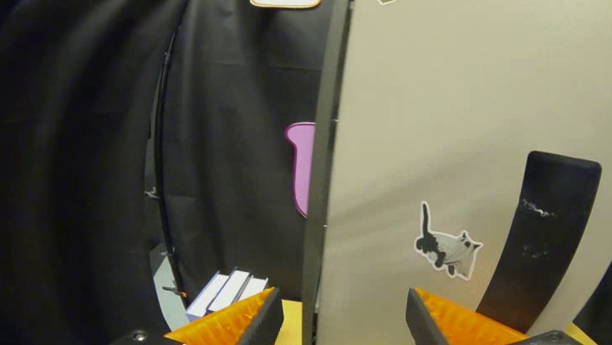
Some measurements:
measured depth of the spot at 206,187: 25 in
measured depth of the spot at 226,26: 23 in
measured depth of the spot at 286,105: 24 in
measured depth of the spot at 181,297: 26 in
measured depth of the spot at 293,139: 24 in
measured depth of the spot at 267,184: 26 in
